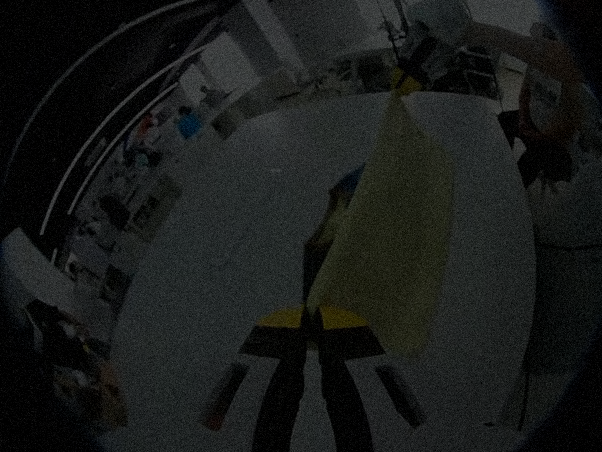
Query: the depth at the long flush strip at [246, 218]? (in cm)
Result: 46.4cm
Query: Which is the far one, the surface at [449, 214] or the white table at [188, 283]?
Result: the white table at [188, 283]
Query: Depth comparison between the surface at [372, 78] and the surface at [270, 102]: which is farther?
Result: the surface at [270, 102]
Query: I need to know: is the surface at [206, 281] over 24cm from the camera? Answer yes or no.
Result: yes
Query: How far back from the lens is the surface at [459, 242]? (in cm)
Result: 23.0cm
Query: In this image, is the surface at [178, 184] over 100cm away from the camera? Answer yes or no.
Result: yes
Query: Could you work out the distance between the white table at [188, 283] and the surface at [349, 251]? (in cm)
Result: 46.7cm
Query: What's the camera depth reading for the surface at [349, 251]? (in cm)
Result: 14.1cm
